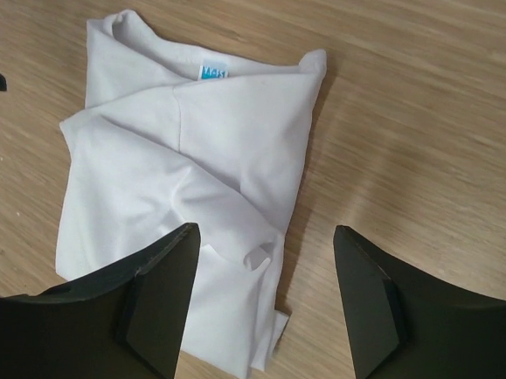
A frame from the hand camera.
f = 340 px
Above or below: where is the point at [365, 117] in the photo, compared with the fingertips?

The point at [365, 117] appears above the fingertips in the photo.

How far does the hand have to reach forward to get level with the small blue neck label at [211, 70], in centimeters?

It's 14.5 cm.

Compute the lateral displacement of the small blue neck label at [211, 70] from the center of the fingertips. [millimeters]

About 40 mm left, I think.

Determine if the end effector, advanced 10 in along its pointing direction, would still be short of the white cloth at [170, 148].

Nope

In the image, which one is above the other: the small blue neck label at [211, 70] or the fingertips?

The small blue neck label at [211, 70] appears above the fingertips in the image.

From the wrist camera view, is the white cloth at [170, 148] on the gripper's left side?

Yep

